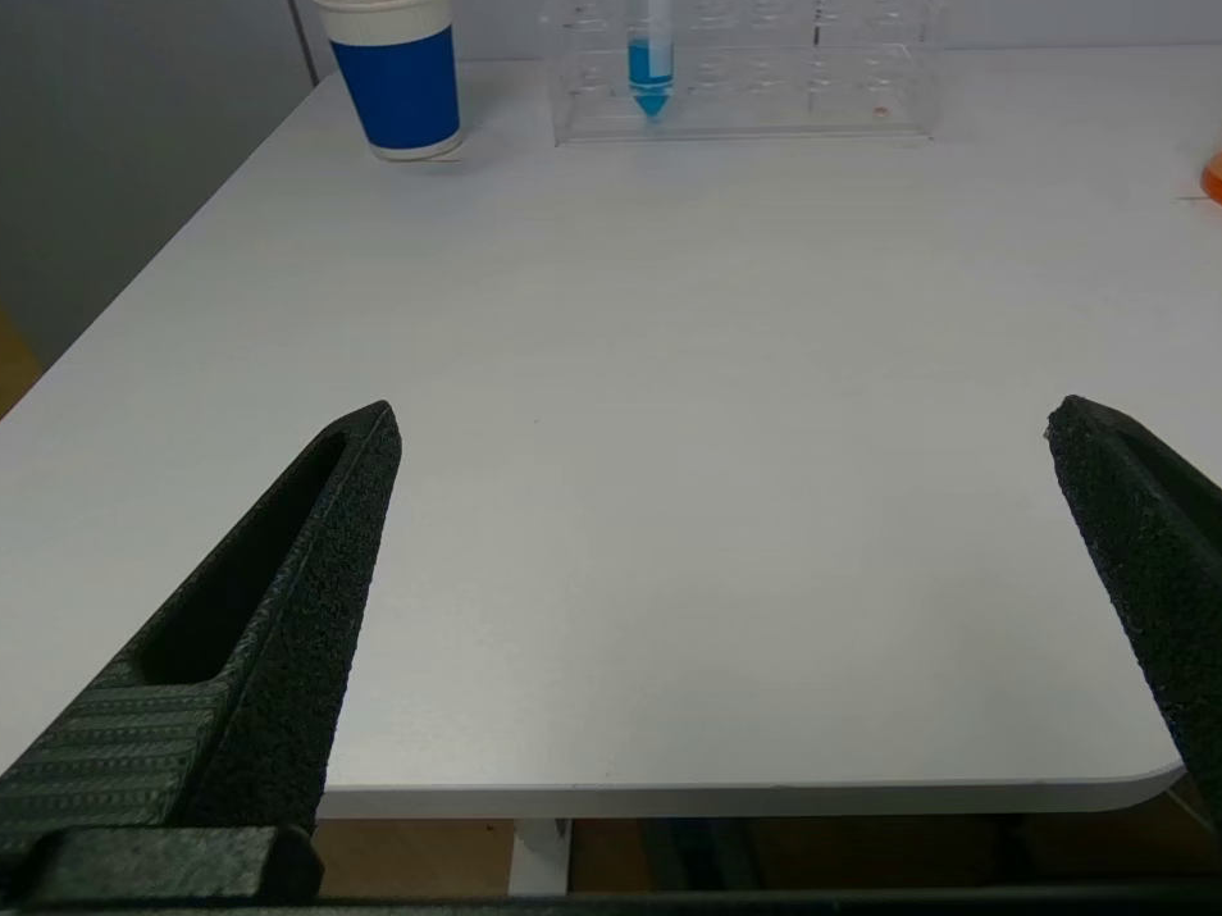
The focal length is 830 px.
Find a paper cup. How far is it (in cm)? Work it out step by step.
Position in the image: (418, 62)
Endpoints: (345, 78), (453, 69)
Size in pixels = sqrt((453 - 345)^2 + (78 - 69)^2) = 108 px
Physical size ≈ 6.3 cm
Depth = focal length * physical size / size in pixels = 830 * 6.3 / 108 = 48.4 cm
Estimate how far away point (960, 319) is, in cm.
36.6
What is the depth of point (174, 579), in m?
0.270
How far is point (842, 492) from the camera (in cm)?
29.0
